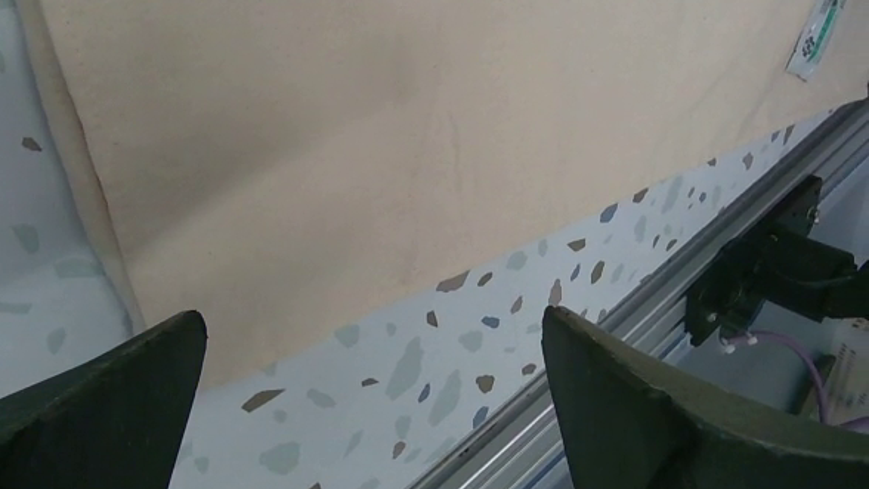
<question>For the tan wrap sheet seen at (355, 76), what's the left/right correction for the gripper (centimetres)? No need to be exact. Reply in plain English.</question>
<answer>About 1 centimetre left.</answer>
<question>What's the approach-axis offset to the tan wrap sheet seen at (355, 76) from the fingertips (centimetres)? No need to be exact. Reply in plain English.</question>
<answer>9 centimetres in the pointing direction.</answer>
